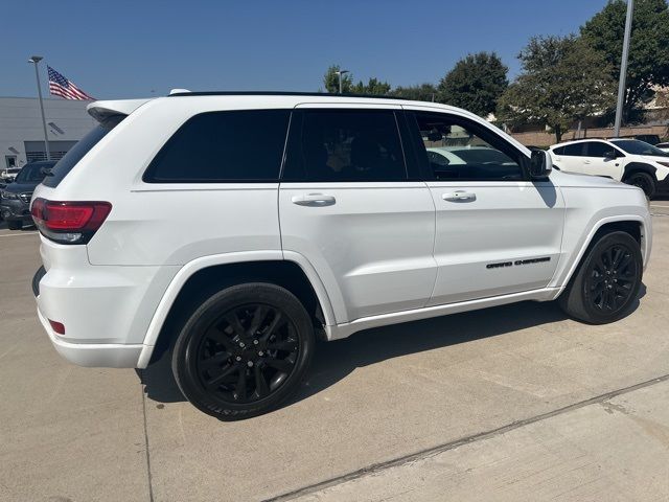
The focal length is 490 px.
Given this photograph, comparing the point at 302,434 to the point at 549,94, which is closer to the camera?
the point at 302,434

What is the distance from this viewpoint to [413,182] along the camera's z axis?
3328mm

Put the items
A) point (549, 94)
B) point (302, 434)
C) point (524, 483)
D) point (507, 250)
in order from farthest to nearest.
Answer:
point (549, 94) → point (507, 250) → point (302, 434) → point (524, 483)

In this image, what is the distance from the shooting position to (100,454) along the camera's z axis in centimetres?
268

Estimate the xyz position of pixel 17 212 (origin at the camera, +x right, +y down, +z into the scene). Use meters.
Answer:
(-7.09, -0.85, 11.03)

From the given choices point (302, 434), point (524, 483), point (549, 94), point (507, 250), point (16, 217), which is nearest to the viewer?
point (524, 483)

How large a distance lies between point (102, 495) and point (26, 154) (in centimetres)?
5276

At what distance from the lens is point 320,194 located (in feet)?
9.78

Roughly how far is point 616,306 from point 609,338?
0.42 metres

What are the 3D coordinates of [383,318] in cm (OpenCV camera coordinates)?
(33, 46, 337)

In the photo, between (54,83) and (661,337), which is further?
(54,83)

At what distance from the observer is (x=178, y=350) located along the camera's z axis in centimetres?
276

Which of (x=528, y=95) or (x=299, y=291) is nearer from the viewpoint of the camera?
(x=299, y=291)

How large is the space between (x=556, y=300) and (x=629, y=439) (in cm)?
222

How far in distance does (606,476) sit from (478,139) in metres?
2.50

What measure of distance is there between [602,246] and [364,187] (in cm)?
233

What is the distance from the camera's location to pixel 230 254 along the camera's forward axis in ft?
9.05

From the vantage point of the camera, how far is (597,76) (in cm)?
2539

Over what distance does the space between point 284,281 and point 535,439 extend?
67.3 inches

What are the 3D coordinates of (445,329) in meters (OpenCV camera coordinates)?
(0.98, 0.69, 4.33)

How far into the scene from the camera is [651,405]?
3.03 m

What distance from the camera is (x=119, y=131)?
8.75 feet

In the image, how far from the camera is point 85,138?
3.05 meters
